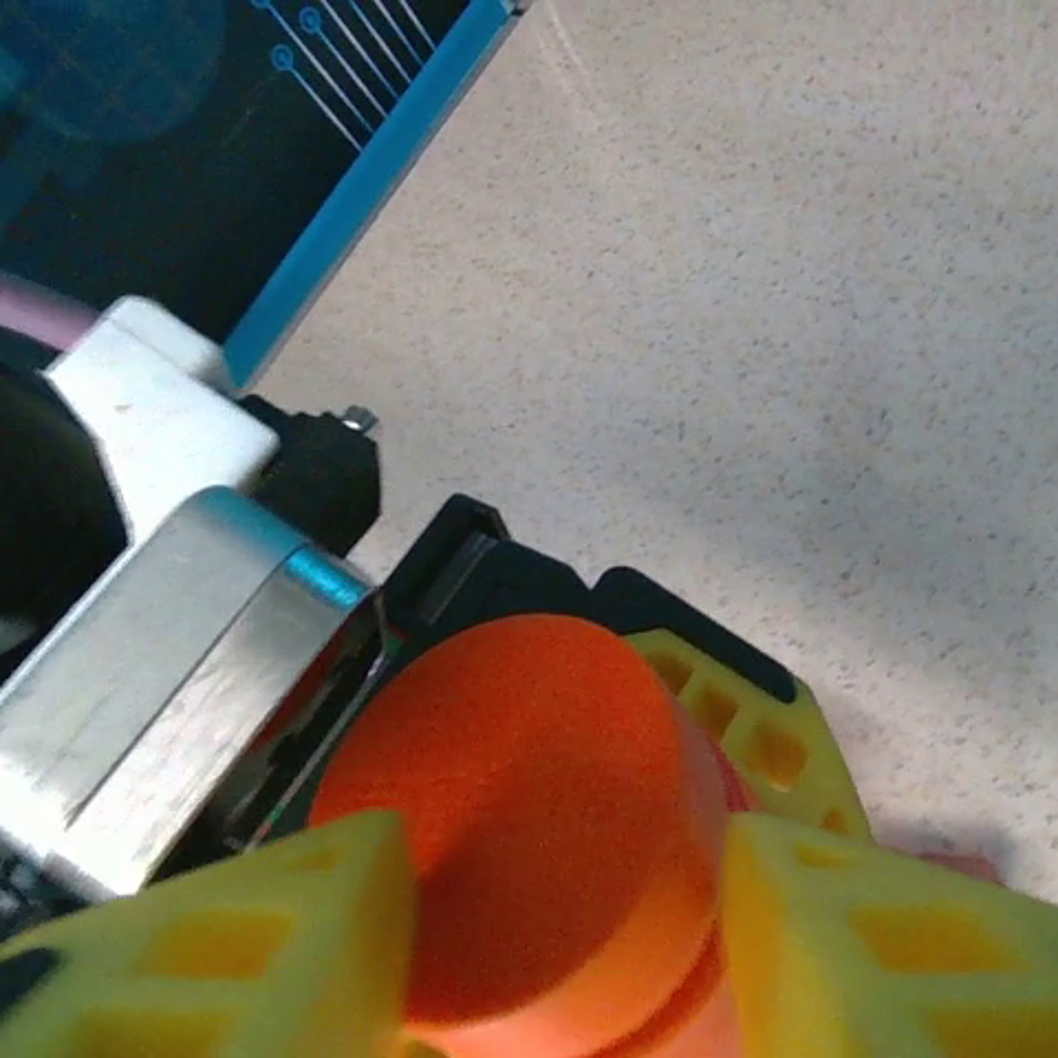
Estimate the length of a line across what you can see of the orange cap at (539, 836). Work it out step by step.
Physical span ≈ 3.5 cm
Edges: (421, 893), (712, 755)
Apparent span = √((712 − 421)² + (893 − 755)²) = 322 px
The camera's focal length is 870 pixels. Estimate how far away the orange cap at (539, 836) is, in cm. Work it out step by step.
Distance from the camera = focal length × physical span / apparent span = 870 × 3.5 / 322 = 9.5 cm
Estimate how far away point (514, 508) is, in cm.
49.5
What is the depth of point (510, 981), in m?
0.082
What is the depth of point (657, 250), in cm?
52.2
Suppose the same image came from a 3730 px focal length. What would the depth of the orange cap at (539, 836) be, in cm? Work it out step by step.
Distance from the camera = focal length × physical span / apparent span = 3730 × 3.5 / 322 = 40.5 cm
